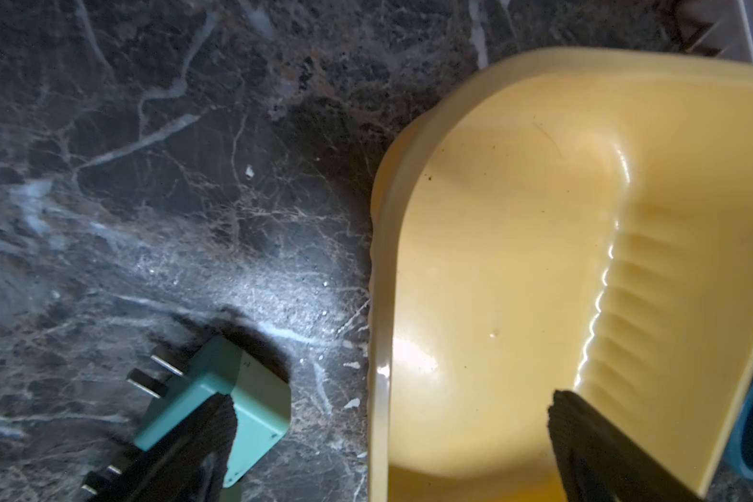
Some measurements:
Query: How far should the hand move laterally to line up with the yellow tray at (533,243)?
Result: right: 7.5 centimetres
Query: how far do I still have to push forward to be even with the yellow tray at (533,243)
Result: 8.3 centimetres
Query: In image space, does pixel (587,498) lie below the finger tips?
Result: yes
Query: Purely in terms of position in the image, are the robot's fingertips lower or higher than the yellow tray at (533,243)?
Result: lower
